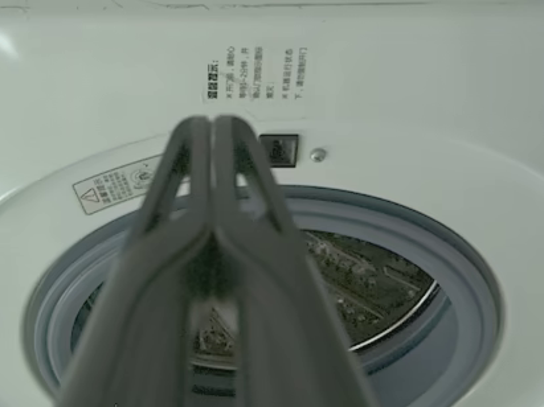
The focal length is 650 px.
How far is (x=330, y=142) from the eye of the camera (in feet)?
1.19

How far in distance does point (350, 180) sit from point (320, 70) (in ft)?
0.32

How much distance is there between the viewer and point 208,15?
27.9 cm

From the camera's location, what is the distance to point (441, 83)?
315 millimetres

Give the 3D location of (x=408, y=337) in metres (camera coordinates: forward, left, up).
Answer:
(0.620, -0.118, -0.116)

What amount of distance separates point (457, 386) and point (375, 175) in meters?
0.24

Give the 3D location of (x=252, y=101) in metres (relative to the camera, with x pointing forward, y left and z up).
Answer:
(0.312, 0.010, 0.050)

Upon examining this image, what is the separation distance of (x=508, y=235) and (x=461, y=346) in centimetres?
11.8

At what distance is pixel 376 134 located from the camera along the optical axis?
358 millimetres

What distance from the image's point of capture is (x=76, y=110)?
307 mm

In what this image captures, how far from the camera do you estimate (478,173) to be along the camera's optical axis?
0.39 meters

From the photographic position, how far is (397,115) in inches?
12.81

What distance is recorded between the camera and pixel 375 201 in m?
0.40

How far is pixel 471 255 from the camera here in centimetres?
44.4

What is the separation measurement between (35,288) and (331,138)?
221 mm

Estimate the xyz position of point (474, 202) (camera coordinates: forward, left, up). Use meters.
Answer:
(0.406, -0.119, 0.002)

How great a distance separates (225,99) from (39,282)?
0.20 meters
